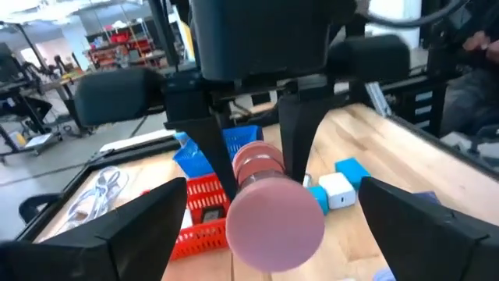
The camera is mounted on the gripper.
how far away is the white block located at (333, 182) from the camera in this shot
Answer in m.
0.358

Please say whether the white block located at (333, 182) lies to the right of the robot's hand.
Yes.

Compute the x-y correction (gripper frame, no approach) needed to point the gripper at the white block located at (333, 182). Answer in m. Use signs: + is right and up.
[0.105, -0.119]

